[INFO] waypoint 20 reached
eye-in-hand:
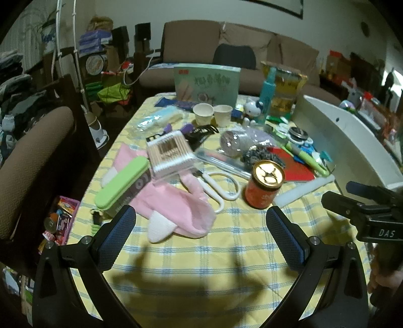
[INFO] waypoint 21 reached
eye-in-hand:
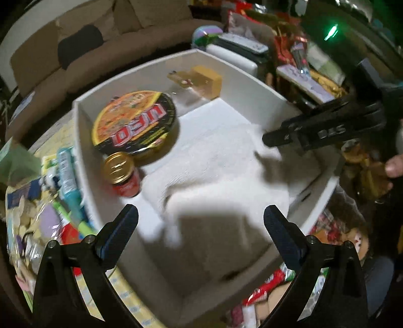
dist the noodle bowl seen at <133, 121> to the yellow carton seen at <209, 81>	7.2 inches
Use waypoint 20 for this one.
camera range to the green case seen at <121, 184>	7.6 inches
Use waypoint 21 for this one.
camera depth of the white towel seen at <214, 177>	8.4 inches
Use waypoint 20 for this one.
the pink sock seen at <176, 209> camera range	7.5 inches
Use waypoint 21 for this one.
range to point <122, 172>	7.5 inches
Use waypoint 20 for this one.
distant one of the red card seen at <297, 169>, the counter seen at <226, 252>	The red card
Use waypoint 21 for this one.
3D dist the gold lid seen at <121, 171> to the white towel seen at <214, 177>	5.0 inches
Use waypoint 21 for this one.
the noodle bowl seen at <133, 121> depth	9.9 inches
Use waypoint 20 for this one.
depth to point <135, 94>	42.8 inches
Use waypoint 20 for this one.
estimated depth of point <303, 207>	8.6 inches
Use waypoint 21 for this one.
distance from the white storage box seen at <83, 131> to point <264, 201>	12.1 inches
